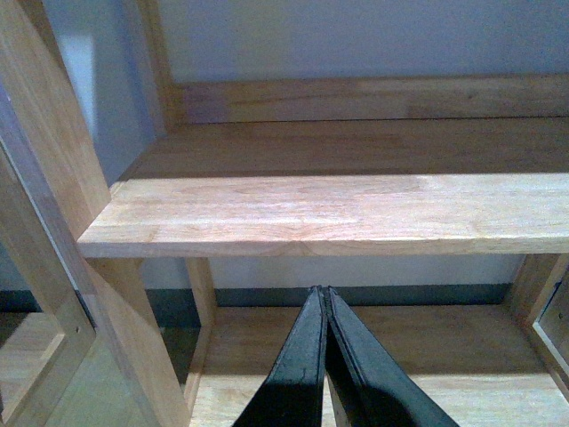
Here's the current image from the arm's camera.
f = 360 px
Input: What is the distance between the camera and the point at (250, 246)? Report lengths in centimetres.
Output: around 29 centimetres
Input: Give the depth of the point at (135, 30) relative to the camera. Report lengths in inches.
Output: around 17 inches
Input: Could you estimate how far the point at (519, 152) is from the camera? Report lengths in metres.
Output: around 0.42 metres
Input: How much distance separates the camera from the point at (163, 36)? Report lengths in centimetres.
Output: around 49 centimetres
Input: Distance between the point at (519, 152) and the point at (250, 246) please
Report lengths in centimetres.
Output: around 35 centimetres
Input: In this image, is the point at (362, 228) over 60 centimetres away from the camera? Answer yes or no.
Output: no
